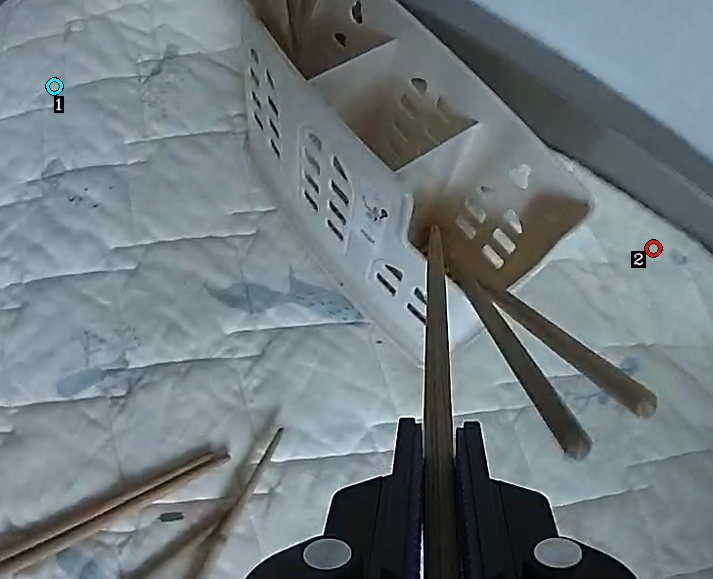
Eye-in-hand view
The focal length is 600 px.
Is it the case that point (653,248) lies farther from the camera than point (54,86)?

no

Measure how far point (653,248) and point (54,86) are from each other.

43.0 centimetres

